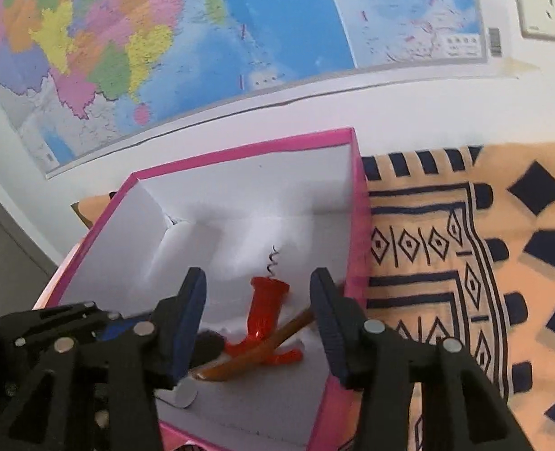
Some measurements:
Question: What's the range from the camera to pixel [398, 231]? Report lengths in millimeters. Reply in plain English.
Answer: That's 267 mm.

Question: What is the depth value of pixel [211, 295]? Report lengths in millimeters. Reply in plain English.
Answer: About 290 mm.

Question: What's the depth of pixel [444, 179] in this frame? Report lengths in millimeters. Reply in plain English.
Answer: 232 mm or so.

Question: Tell me the distance between the camera and pixel [197, 181]. Report lengths in millimeters. Reply in plain English.
Answer: I'd say 314 mm.

